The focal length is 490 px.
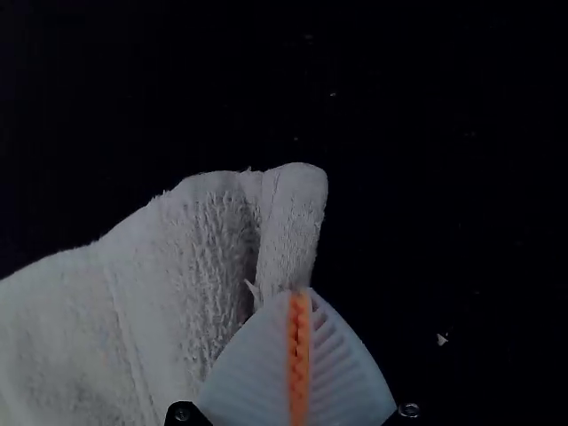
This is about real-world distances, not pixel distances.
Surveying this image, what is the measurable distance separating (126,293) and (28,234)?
7.1 centimetres

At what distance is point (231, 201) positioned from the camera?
130 millimetres

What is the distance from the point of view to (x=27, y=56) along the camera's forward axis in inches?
7.97

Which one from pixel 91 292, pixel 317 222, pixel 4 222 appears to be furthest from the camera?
pixel 4 222

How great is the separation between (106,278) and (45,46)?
0.417 ft

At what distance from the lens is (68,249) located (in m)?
0.162

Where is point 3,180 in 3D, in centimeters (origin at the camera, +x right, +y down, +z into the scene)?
(-13.7, -2.0, 19.5)

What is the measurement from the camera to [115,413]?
13.7 cm

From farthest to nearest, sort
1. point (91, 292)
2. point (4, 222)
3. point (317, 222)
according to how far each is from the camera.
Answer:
point (4, 222)
point (91, 292)
point (317, 222)

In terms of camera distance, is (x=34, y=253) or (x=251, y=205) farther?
(x=34, y=253)

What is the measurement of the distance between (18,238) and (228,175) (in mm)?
115

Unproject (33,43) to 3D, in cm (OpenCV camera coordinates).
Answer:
(-13.2, -9.1, 20.2)

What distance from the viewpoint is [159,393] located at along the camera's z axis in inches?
5.20

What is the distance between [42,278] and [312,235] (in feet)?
0.362

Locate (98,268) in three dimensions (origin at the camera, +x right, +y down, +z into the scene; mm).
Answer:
(-63, 15, 149)

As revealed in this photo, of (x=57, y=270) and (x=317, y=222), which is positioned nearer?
(x=317, y=222)

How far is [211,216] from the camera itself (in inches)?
5.17

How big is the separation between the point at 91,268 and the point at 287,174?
77 millimetres

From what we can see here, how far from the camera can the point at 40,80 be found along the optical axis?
0.190 metres

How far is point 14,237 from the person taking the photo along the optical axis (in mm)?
183

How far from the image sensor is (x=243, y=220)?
0.129m
